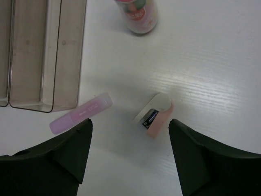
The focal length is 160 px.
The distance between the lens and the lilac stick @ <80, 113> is 25.7 cm.
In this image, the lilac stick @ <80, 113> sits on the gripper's left.
